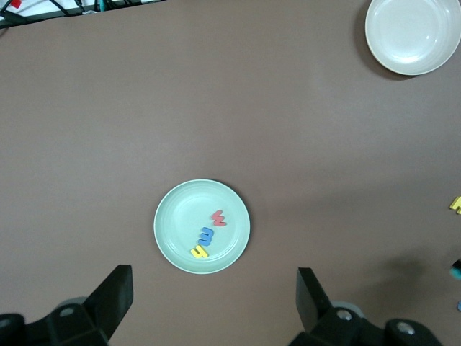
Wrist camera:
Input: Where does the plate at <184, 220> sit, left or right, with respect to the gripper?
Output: left
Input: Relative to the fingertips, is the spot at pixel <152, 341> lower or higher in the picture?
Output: lower
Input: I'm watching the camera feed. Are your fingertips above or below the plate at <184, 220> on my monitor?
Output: below
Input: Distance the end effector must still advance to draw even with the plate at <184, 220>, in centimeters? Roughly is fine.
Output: 43 centimeters
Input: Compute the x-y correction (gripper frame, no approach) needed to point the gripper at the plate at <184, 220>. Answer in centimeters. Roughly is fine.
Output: 9 centimeters left, 7 centimeters down
